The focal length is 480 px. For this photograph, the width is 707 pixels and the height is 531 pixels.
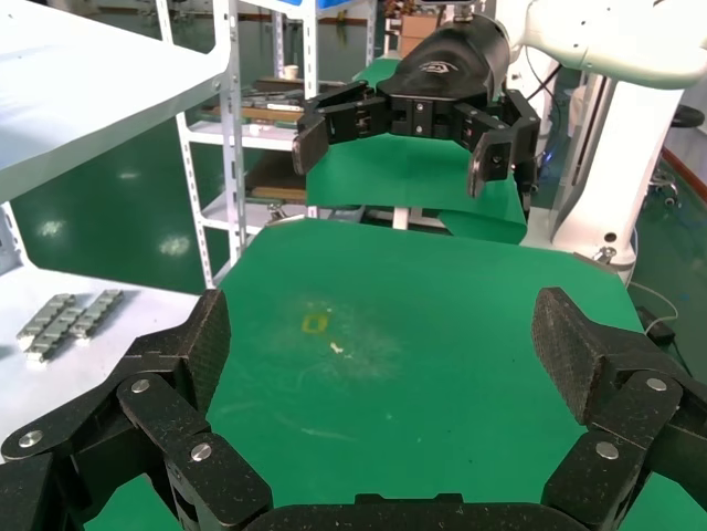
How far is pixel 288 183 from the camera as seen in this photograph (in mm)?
1936

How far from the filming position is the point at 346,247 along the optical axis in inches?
31.61

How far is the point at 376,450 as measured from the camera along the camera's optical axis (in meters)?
0.482

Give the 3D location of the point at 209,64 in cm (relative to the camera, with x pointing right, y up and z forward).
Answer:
(-18.3, 25.4, 60.6)

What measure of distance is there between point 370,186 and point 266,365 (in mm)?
1035

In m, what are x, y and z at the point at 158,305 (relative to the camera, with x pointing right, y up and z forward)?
(-0.343, -0.071, 0.837)

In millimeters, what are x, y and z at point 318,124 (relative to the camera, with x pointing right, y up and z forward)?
(-22, 90, 307)

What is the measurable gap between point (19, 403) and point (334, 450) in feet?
1.512

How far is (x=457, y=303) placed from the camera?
69.3cm

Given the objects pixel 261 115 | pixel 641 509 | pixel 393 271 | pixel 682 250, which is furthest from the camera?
pixel 682 250

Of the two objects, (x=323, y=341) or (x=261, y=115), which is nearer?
(x=323, y=341)

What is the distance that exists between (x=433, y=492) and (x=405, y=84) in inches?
14.17

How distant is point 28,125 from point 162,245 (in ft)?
7.533

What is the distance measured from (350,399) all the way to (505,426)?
0.556ft

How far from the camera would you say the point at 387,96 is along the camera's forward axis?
1.094 feet

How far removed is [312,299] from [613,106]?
1.637m

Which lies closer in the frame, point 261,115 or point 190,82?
point 190,82

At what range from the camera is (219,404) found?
1.690 feet

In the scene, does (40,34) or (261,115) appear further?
(261,115)

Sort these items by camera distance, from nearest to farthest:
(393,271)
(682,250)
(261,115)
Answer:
(393,271) → (261,115) → (682,250)

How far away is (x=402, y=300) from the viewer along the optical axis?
69.1 centimetres

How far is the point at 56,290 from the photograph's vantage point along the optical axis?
855 mm

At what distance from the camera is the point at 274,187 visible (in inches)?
74.75
